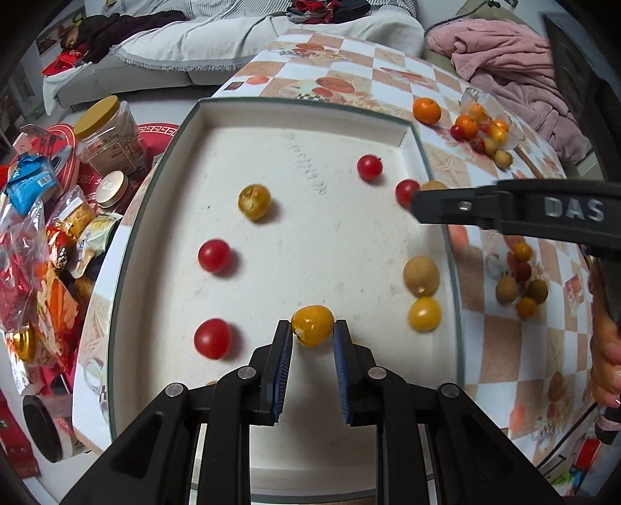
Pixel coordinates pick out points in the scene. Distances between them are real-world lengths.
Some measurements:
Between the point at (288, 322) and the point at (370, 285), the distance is 7.0 cm.
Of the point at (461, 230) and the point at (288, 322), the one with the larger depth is the point at (461, 230).
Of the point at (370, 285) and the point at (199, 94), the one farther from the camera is the point at (199, 94).
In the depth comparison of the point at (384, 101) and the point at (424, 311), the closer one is the point at (424, 311).
